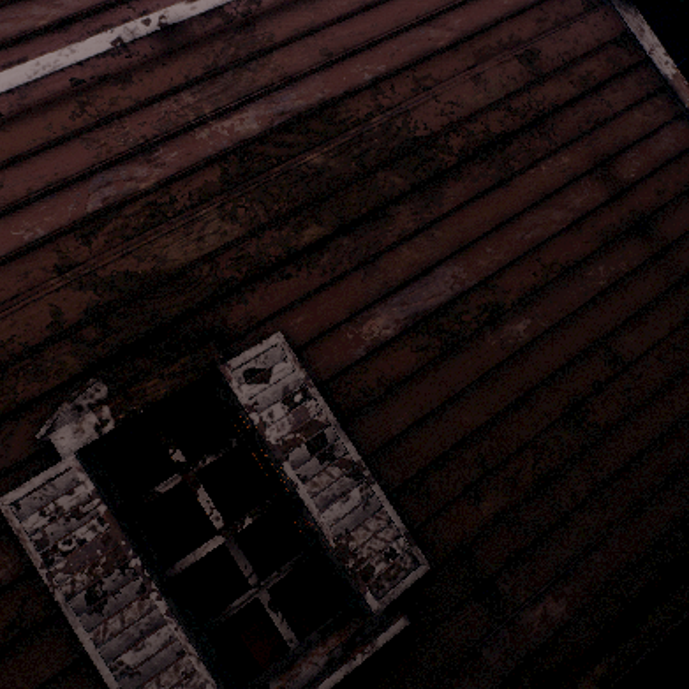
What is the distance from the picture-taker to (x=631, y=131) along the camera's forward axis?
3.90 metres

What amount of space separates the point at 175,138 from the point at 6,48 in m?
0.94

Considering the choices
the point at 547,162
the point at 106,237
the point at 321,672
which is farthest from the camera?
the point at 547,162

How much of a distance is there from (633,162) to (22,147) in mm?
3555

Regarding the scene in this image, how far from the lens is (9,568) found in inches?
86.4

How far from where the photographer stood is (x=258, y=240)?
9.61 ft

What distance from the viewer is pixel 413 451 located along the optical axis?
292 cm

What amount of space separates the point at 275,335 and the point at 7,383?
49.5 inches

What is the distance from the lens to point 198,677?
2.28 m

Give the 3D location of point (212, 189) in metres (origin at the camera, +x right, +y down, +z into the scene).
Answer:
(-0.70, -0.80, 2.92)

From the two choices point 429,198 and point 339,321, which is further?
point 429,198

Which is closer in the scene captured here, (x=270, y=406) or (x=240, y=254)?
(x=270, y=406)

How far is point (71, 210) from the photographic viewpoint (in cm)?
264

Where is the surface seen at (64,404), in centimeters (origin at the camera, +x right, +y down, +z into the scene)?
(-125, 27, 236)

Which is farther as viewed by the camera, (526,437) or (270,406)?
(526,437)

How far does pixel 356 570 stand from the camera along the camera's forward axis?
2.62 metres

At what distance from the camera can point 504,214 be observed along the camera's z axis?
11.3ft

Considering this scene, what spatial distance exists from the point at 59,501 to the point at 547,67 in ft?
12.3

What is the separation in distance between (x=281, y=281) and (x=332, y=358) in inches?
18.8

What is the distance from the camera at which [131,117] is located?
2.87 metres

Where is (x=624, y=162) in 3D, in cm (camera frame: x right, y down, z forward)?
(170, -111, 383)

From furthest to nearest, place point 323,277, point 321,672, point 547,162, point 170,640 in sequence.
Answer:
point 547,162
point 323,277
point 321,672
point 170,640

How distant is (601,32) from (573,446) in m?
2.70
